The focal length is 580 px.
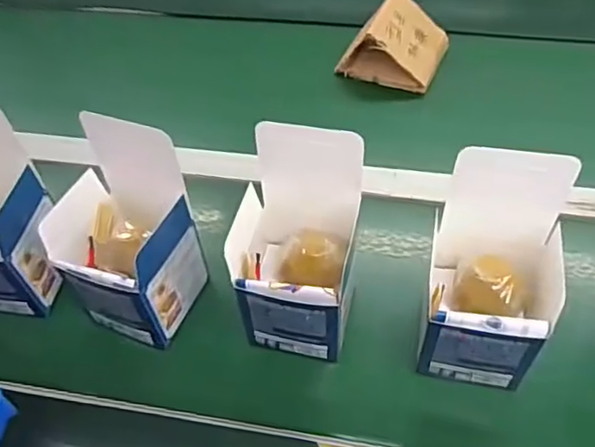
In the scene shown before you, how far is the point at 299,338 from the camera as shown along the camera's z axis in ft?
1.536

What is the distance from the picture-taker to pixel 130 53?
42.23 inches

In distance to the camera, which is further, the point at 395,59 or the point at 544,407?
the point at 395,59

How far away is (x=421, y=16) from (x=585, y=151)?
32.3 centimetres

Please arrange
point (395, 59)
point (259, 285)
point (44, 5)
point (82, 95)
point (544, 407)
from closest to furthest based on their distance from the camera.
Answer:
point (259, 285), point (544, 407), point (395, 59), point (44, 5), point (82, 95)

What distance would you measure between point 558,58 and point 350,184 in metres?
0.523

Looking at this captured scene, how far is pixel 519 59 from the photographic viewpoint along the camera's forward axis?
0.815m

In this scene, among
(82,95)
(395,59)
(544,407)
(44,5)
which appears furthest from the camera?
(82,95)

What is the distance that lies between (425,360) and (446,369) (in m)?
0.021

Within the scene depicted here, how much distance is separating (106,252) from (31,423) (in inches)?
5.85

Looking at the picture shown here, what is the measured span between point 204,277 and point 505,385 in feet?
0.893

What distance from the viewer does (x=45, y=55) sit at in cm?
103.9

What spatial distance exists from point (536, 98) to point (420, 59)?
0.242 meters

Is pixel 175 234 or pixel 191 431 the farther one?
pixel 191 431

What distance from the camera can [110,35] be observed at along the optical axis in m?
1.052

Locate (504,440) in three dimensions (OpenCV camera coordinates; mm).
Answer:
(199, 209, 558)

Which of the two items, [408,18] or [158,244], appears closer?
[158,244]

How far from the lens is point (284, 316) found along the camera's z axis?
457 millimetres

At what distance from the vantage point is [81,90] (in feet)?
3.590

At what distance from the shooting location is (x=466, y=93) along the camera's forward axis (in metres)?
0.856

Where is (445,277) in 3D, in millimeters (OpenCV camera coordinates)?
(117, 43, 457)

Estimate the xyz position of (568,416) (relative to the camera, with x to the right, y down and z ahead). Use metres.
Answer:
(0.251, 0.178, 0.536)

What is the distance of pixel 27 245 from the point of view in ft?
1.610
